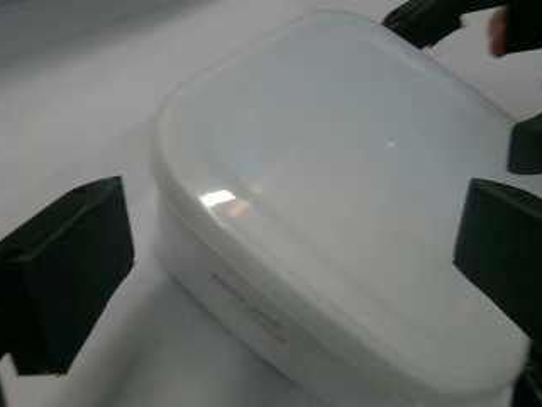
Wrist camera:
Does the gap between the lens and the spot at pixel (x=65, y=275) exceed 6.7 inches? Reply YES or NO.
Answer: NO
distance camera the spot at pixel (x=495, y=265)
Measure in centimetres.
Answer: around 8.1 centimetres
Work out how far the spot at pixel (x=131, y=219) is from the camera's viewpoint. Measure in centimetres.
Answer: around 14.7 centimetres
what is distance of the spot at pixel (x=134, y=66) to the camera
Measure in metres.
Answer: around 0.192 metres
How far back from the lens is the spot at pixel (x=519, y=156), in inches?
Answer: around 4.4 inches
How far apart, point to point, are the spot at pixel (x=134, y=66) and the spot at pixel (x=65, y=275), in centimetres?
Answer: around 15.2 centimetres
